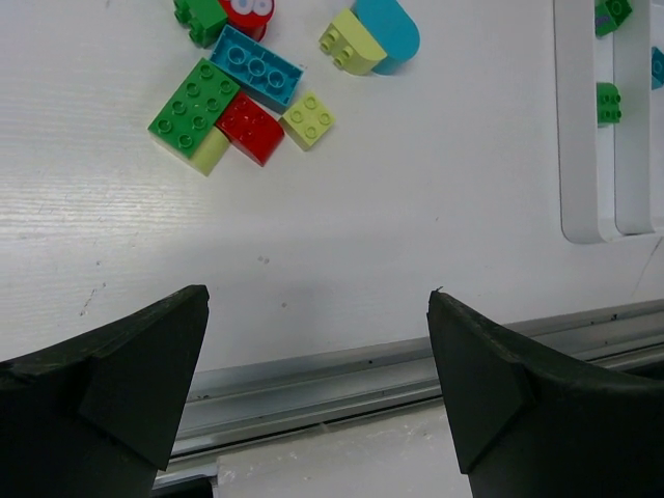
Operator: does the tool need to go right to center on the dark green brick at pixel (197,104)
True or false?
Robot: false
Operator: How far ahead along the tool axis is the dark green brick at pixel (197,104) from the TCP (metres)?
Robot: 0.172 metres
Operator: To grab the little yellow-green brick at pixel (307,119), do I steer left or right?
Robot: left
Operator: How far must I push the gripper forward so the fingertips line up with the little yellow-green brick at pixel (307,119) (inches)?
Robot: 7.8 inches
